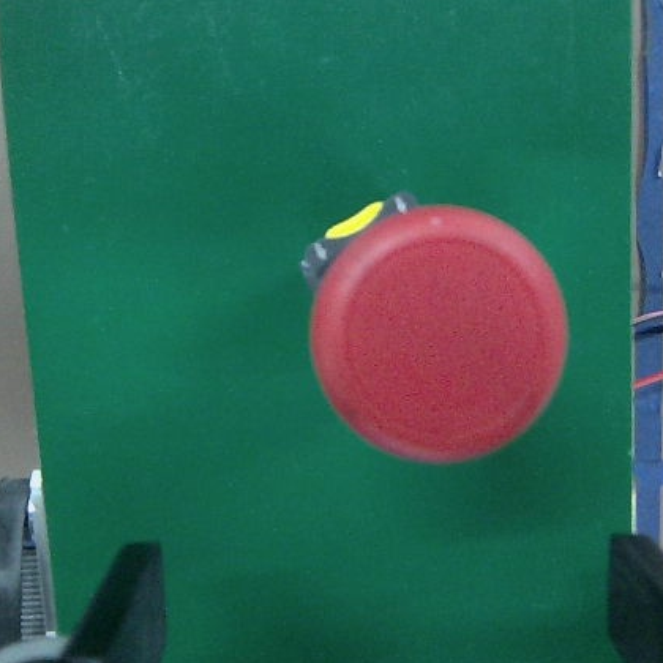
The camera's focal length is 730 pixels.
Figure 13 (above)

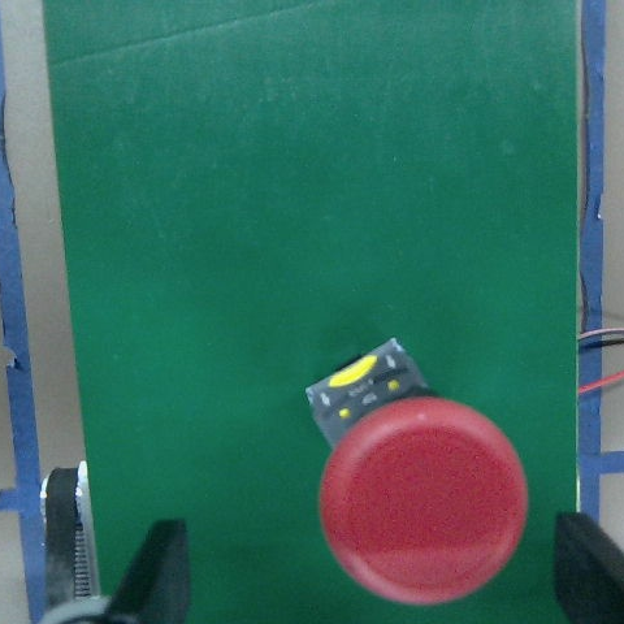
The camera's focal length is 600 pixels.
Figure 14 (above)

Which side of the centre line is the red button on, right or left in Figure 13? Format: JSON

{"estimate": "right"}

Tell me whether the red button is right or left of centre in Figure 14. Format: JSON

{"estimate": "right"}

